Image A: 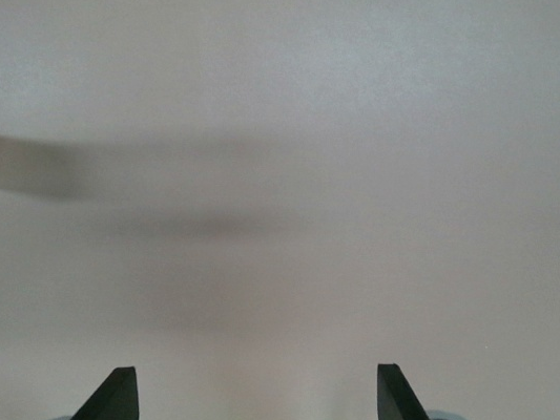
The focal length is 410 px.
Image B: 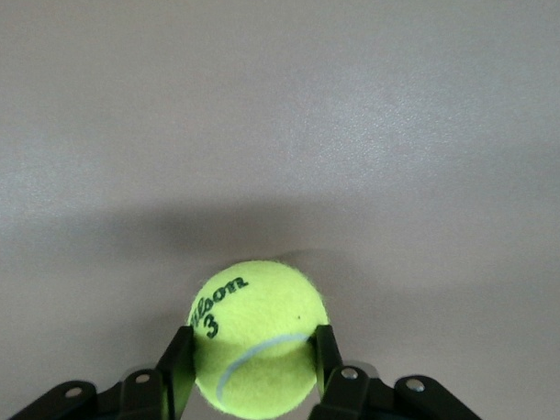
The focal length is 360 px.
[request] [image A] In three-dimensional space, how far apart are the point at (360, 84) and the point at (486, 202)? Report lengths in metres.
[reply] around 0.245 m
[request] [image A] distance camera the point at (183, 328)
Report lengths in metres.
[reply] around 0.634 m
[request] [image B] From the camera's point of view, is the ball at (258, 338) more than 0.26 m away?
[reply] no
